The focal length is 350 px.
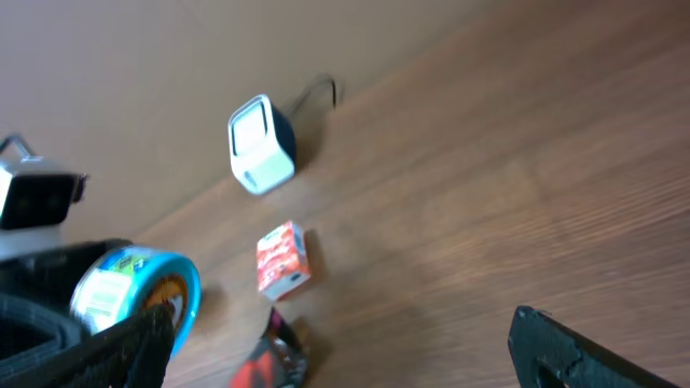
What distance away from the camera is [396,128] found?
0.44 meters

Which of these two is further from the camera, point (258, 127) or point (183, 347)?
point (258, 127)

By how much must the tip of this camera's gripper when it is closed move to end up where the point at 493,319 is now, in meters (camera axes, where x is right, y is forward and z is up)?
(0.102, 0.138, -0.050)

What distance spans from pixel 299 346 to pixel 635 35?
1.314 ft

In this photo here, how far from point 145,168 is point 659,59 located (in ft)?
2.48

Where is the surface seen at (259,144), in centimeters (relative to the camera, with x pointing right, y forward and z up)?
(-11.8, 50.3, 6.9)

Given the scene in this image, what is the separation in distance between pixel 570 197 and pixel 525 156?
0.190 feet

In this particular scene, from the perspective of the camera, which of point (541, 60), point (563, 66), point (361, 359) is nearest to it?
point (361, 359)

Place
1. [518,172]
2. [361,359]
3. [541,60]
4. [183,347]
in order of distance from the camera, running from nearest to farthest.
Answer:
[361,359], [518,172], [541,60], [183,347]

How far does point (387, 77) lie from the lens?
538 millimetres

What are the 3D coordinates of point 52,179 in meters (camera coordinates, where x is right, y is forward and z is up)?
(-0.189, 0.226, 0.009)

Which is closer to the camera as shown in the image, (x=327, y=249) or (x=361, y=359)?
(x=361, y=359)

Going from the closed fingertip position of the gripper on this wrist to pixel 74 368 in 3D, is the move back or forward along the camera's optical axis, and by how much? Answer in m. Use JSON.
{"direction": "back", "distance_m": 0.033}

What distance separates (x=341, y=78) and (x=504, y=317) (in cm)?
44.7

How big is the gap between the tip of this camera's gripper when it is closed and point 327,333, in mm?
230

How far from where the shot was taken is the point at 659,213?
0.699 ft

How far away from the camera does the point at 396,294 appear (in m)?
0.29

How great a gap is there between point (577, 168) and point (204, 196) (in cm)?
62.1

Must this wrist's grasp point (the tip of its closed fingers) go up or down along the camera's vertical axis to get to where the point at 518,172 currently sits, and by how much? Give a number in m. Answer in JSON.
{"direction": "up", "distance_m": 0.052}

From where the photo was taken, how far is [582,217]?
23.9cm

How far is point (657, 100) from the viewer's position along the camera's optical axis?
0.26 meters

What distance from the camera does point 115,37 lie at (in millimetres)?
518

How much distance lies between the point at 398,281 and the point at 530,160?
0.15m

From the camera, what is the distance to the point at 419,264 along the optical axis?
0.29 meters

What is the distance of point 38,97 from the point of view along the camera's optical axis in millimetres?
576

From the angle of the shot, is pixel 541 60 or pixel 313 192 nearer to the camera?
pixel 541 60

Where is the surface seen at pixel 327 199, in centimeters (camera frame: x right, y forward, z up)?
(-1.8, 43.3, -0.8)
